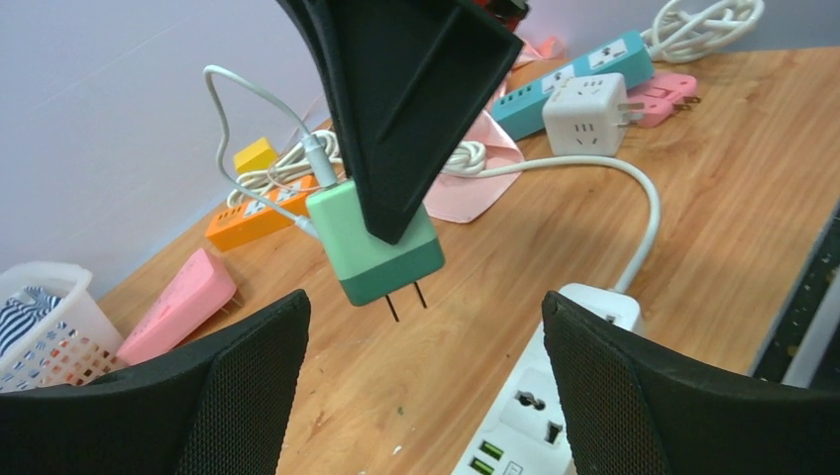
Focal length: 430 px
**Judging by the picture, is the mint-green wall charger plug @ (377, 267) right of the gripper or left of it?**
left

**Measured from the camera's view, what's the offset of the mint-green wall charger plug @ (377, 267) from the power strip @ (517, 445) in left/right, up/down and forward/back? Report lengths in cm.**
left 6.3, up 9.2, back 5.2

